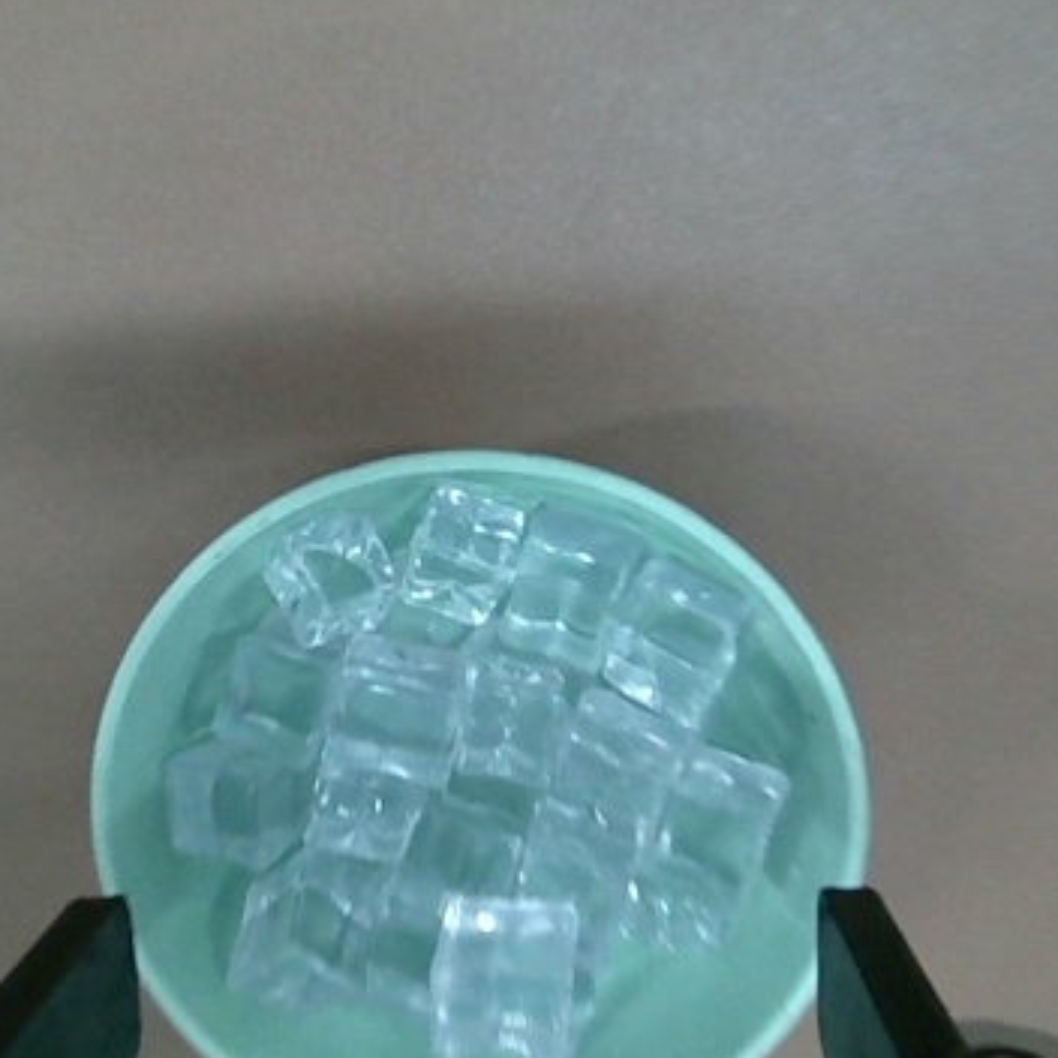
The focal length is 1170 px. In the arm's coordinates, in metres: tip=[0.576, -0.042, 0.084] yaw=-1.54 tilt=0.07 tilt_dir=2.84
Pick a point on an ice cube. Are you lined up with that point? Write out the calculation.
Ice cube: pixel (329, 575)
Spot straight below the gripper: (501, 744)
Gap right in the image ≈ -0.032 m
Gap up in the image ≈ 0.034 m
Image right, in the arm's axes = (cos(yaw), sin(yaw)) = (cos(-1.54), sin(-1.54)) = (0.031, -1.000)
Image up, in the arm's axes = (-sin(yaw), cos(yaw)) = (1.000, 0.031)
Move = gap right · image right + gap up · image up = -0.032 · (0.031, -1.000) + 0.034 · (1.000, 0.031) = (0.033, 0.033) m
Goal = tip + move = (0.576, -0.042) + (0.033, 0.033) = (0.609, -0.009) m
Length of the move = √(0.033² + 0.033²) = 0.047 m
Lined up (within 0.02 m)? 0.047 ≥ 0.02, so no
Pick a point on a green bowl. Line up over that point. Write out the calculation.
Green bowl: pixel (683, 1026)
Spot straight below the gripper: (501, 744)
Gap right in the image ≈ 0.033 m
Gap up in the image ≈ -0.053 m
Image right, in the arm's axes = (cos(yaw), sin(yaw)) = (cos(-1.54), sin(-1.54)) = (0.031, -1.000)
Image up, in the arm's axes = (-sin(yaw), cos(yaw)) = (1.000, 0.031)
Move = gap right · image right + gap up · image up = 0.033 · (0.031, -1.000) + (-0.053) · (1.000, 0.031) = (-0.052, -0.035) m
Goal = tip + move = (0.576, -0.042) + (-0.052, -0.035) = (0.524, -0.077) m
Length of the move = √((-0.052)² + (-0.035)²) = 0.063 m
Lined up to begin with (within 0.02 m)? 0.063 ≥ 0.02, so no
